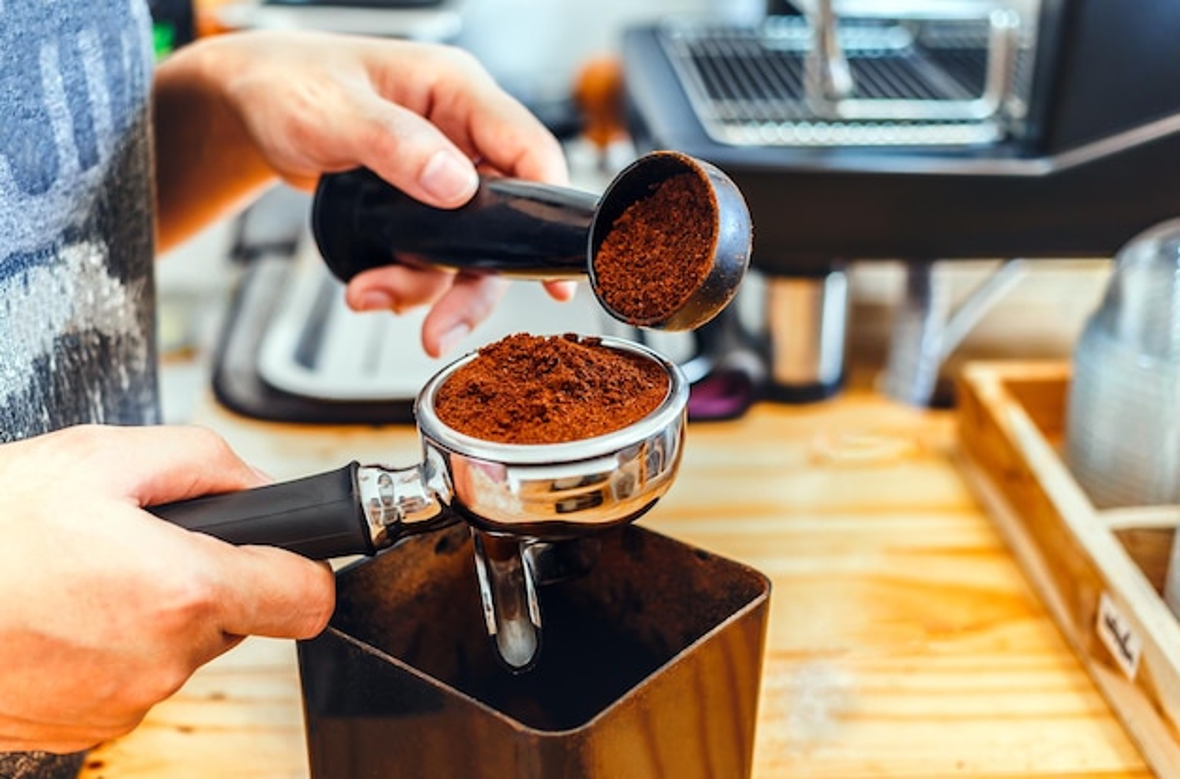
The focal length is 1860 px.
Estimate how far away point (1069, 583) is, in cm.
67.1
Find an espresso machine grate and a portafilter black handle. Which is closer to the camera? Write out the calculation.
Espresso machine grate: pixel (881, 78), depth ≈ 96.5 cm
Portafilter black handle: pixel (321, 512), depth ≈ 51.9 cm
Compare the depths: 51.9 < 96.5
Closer to the camera: portafilter black handle
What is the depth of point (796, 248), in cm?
81.7
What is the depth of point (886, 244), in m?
0.815
